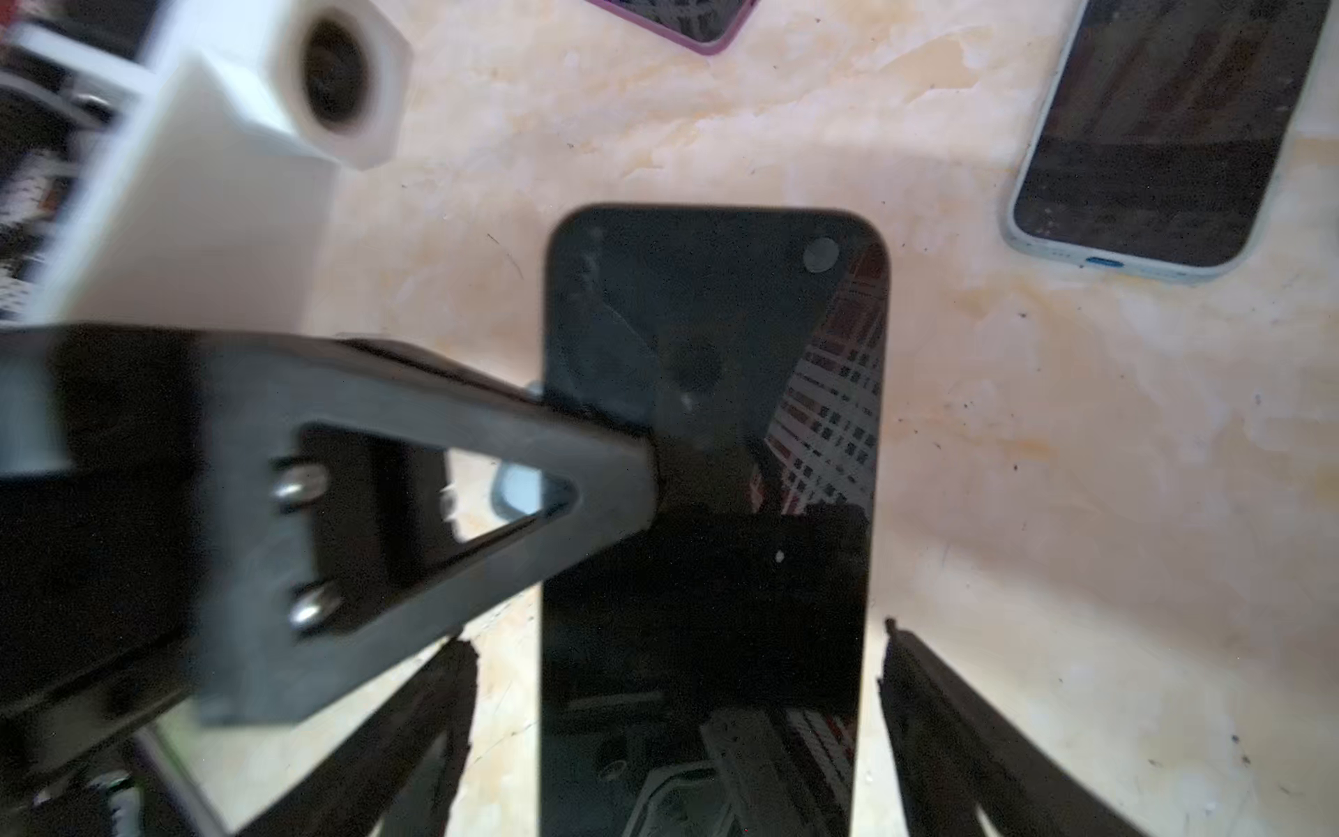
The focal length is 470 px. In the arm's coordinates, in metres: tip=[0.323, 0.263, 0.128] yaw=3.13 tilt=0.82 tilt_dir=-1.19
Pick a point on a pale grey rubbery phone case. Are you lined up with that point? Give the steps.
Pale grey rubbery phone case: pixel (1025, 242)
Spot straight below the gripper: (774, 609)
Gap right in the picture ≈ 0.108 m
Gap up in the picture ≈ 0.132 m
Picture right, in the arm's axes = (cos(yaw), sin(yaw)) = (cos(3.13), sin(3.13)) = (-1.000, 0.012)
Picture up, in the arm's axes = (-sin(yaw), cos(yaw)) = (-0.012, -1.000)
Move = gap right × picture right + gap up × picture up = 0.108 × (-1.000, 0.012) + 0.132 × (-0.012, -1.000) = (-0.110, -0.131) m
New position = tip + move = (0.323, 0.263) + (-0.110, -0.131) = (0.213, 0.132) m
Distance to move = √((-0.110)² + (-0.131)²) = 0.171 m
Lined up (within 0.02 m)? 0.171 ≥ 0.02, so no
